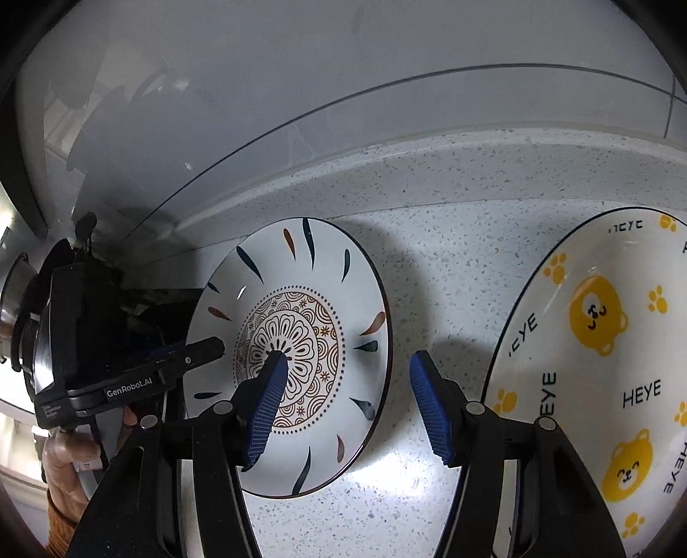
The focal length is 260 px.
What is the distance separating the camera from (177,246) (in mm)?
336

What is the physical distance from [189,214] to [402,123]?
0.883ft

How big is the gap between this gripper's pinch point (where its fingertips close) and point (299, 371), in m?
0.049

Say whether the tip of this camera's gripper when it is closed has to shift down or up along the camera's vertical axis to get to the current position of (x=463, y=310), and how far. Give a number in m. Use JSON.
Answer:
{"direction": "up", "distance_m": 0.024}

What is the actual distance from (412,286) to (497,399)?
8.1 cm

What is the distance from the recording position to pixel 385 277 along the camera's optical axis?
0.159 meters

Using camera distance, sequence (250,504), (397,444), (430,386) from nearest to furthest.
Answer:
(430,386), (397,444), (250,504)

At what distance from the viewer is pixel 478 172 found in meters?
0.130

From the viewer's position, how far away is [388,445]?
122 mm

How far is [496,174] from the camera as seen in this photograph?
125 millimetres

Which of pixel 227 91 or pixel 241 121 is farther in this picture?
pixel 241 121

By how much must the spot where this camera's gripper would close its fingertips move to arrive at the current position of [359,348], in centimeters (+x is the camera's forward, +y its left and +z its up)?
(1.3, -0.8, 0.2)

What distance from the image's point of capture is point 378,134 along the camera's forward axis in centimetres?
15.4

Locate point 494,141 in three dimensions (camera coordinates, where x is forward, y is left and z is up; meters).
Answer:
(0.122, -0.091, 0.087)

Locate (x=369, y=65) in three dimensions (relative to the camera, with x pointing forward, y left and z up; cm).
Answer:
(10.8, -1.5, 12.4)

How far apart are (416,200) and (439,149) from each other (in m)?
0.038

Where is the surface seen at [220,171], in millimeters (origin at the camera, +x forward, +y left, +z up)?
(218, 119, 112)

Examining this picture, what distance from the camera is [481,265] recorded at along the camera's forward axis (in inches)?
5.17

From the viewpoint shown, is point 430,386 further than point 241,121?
No

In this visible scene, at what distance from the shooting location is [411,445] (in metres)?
0.116

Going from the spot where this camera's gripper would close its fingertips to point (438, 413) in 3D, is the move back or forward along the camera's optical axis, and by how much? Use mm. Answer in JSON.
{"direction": "back", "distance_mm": 53}

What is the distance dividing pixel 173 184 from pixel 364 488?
341 millimetres

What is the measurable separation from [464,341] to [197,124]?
25.2cm

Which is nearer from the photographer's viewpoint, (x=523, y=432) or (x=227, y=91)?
(x=523, y=432)

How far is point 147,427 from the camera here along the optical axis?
0.191ft

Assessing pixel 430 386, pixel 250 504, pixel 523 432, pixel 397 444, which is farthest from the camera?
pixel 250 504

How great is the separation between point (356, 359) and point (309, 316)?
1.92 inches
